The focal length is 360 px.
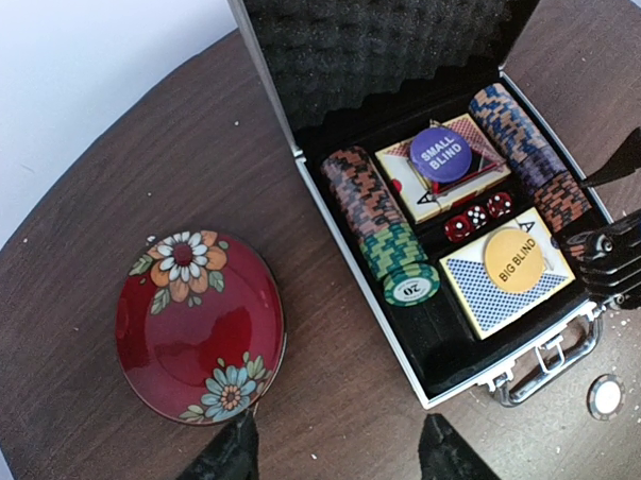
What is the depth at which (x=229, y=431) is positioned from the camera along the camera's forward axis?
0.079 meters

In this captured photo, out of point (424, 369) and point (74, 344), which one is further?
point (74, 344)

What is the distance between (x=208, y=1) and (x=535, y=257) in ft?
1.361

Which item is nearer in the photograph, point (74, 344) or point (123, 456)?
point (123, 456)

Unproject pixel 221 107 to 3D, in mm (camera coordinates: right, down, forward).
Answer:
(-102, -136, 343)

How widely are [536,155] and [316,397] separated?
249mm

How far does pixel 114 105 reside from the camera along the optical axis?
357 millimetres

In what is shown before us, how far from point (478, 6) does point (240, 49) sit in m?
0.272

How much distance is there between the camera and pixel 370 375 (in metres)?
0.249

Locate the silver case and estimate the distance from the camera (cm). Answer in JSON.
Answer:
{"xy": [378, 46], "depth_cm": 20.2}

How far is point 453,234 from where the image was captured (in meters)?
0.253

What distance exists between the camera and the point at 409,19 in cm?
18.4

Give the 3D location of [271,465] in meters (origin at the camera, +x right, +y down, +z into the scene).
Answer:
(-0.039, 0.175, 0.239)

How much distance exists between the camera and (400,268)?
0.745 feet

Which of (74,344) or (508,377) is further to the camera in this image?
(74,344)

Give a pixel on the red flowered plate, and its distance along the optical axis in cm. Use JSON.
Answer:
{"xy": [198, 326], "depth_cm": 27.2}

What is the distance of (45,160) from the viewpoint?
1.101 feet

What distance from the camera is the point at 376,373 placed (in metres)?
0.249

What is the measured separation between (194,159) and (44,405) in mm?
314
